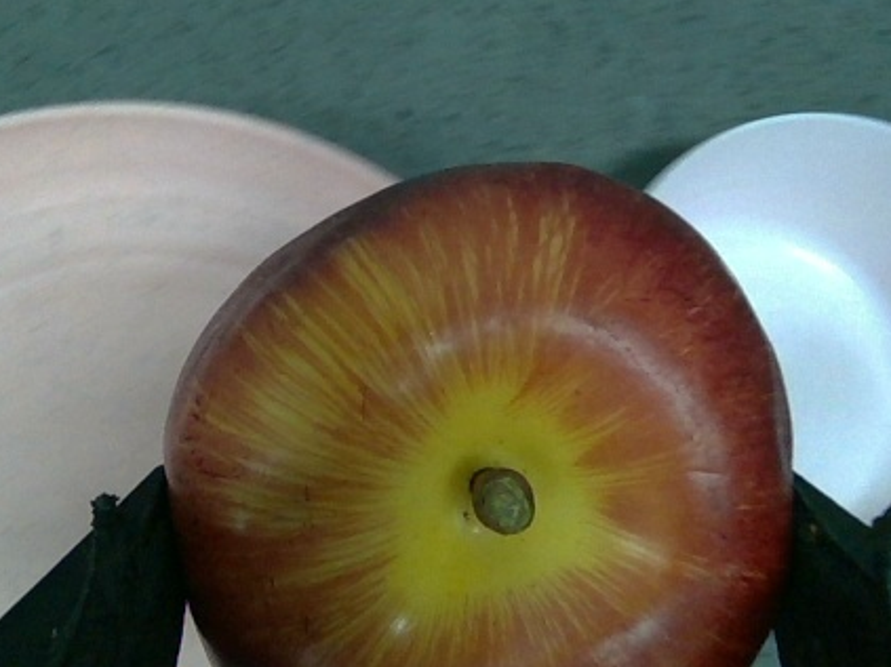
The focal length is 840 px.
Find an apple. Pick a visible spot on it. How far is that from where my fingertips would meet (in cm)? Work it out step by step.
Where the fingertips would meet: pixel (473, 497), depth ≈ 10.2 cm
Apple: pixel (481, 447), depth ≈ 8.6 cm
Ahead = object depth − fingertip depth = 8.6 − 10.2 = -1.6 cm
Right of the fingertips ≈ -0.1 cm
Down from the fingertips ≈ -0.8 cm
Total distance = √(ahead² + right² + down²) = √((-1.6)² + (-0.1)² + (-0.8)²) = 1.8 cm
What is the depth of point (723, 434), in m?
0.09
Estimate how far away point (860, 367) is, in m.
0.23
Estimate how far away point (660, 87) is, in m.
0.25
